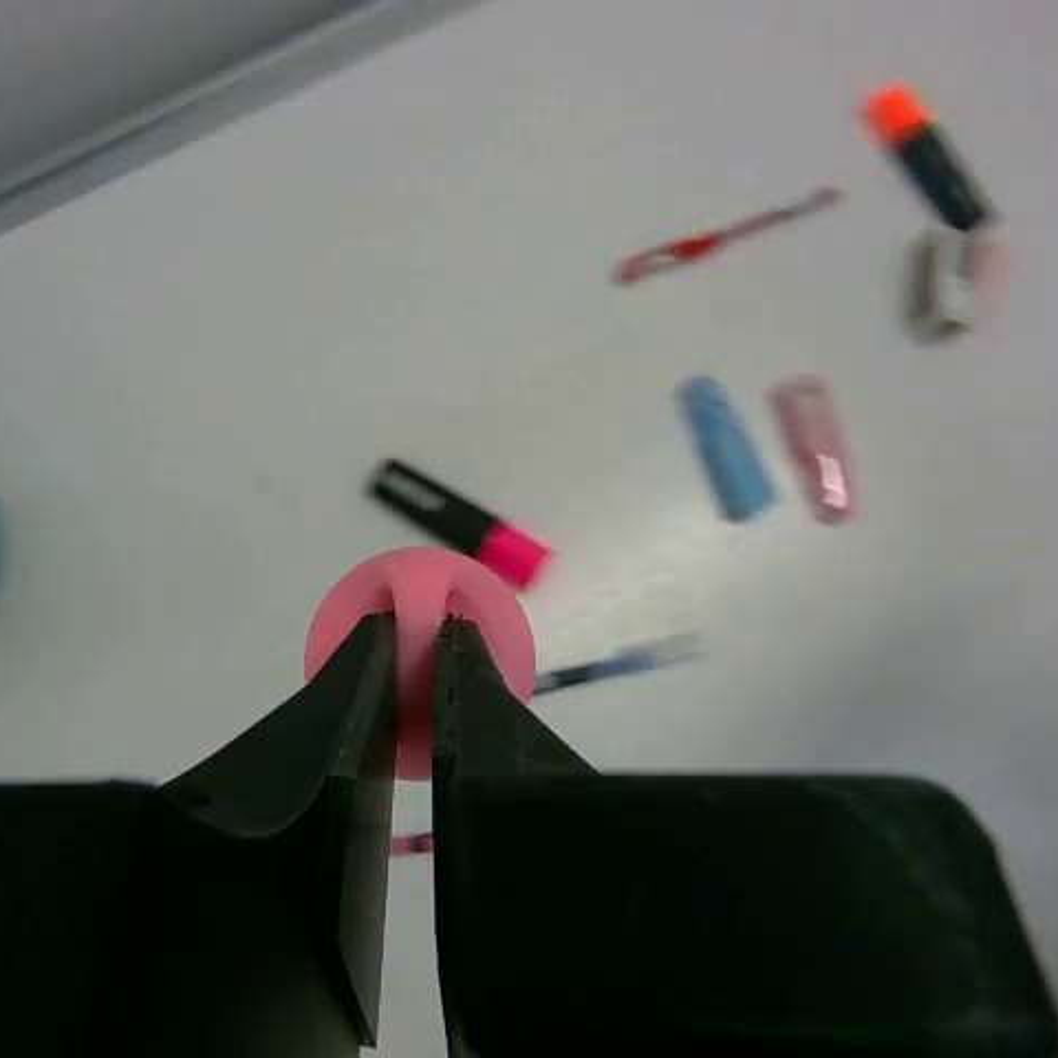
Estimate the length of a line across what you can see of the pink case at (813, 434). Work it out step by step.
Actual span ≈ 8.8 cm
Edge pixels: (794, 377), (843, 522)
Span in the image = √((843 - 794)² + (522 - 377)²) = 153 px
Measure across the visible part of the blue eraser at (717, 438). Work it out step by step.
Actual span ≈ 8.8 cm
Edge pixels: (688, 379), (756, 515)
Span in the image = √((756 - 688)² + (515 - 379)²) = 152 px
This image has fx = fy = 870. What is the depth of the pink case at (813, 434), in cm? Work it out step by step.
Distance from the camera = focal length · actual span / span in the image = 870 · 8.8 / 153 = 50.0 cm
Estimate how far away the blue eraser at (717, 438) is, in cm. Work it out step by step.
Distance from the camera = focal length · actual span / span in the image = 870 · 8.8 / 152 = 50.4 cm
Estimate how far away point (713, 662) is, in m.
0.468
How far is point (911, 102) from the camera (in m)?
0.548
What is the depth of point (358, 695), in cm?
10.5
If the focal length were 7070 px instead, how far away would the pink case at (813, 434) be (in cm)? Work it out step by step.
Distance from the camera = focal length · actual span / span in the image = 7070 · 8.8 / 153 = 406.6 cm
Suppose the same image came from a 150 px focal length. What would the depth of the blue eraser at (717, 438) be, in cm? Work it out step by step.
Distance from the camera = focal length · actual span / span in the image = 150 · 8.8 / 152 = 8.7 cm
